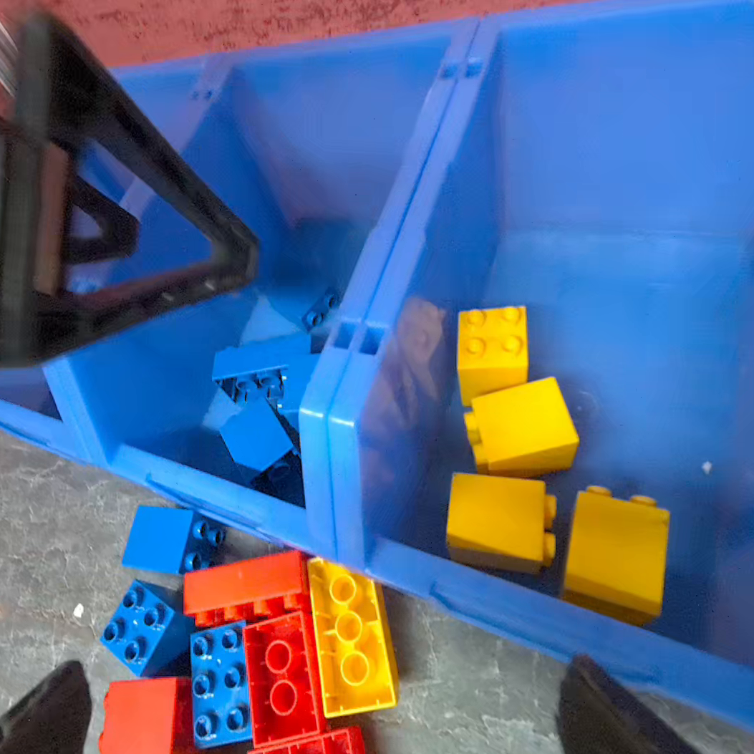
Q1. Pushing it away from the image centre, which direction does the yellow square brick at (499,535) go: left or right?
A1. right

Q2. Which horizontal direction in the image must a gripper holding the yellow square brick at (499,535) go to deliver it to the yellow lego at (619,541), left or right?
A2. right

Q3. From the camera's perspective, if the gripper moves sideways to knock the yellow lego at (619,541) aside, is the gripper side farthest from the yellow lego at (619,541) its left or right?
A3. left

